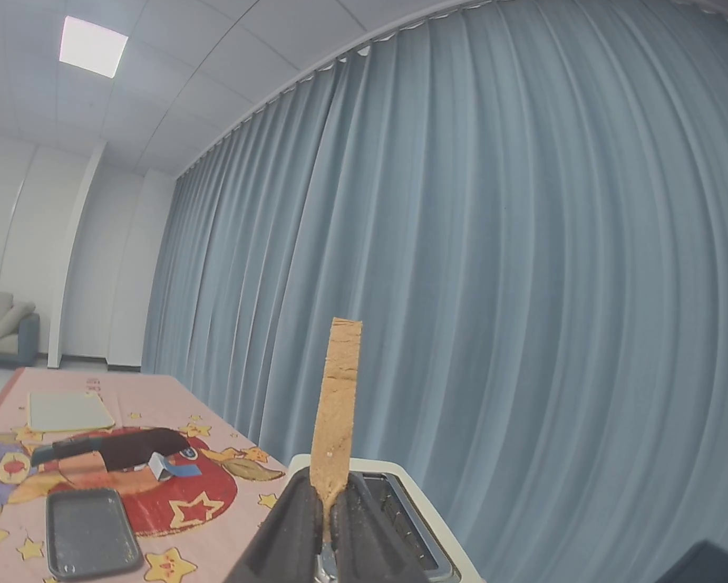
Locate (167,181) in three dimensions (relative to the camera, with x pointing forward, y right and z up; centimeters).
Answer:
(333.1, -281.4, 173.3)

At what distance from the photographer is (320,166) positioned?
1.37 m

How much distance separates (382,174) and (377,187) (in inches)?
2.53

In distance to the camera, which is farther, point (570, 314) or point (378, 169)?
point (378, 169)

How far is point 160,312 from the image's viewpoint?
2.69 m

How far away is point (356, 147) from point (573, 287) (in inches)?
42.79

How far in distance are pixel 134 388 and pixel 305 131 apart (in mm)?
1655

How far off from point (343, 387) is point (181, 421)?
0.70 meters

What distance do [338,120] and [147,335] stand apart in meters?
3.46

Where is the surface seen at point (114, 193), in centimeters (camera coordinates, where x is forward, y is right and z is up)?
(284.5, -341.7, 152.5)

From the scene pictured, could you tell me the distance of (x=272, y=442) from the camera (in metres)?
1.15

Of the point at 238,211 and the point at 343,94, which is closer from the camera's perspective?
the point at 343,94

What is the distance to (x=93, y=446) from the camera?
0.25 meters

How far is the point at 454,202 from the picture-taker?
3.148 ft

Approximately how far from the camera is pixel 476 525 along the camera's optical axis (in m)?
0.63

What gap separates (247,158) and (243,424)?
1991mm

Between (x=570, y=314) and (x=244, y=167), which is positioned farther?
(x=244, y=167)

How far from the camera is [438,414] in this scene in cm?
79.4

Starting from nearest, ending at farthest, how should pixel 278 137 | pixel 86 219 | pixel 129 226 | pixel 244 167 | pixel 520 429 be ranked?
pixel 520 429 → pixel 278 137 → pixel 244 167 → pixel 86 219 → pixel 129 226

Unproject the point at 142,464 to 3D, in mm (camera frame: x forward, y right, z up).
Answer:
(316, -377, -289)

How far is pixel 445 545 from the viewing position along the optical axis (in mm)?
144

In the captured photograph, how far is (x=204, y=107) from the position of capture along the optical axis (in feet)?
6.89

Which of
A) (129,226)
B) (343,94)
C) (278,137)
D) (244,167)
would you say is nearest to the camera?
(343,94)
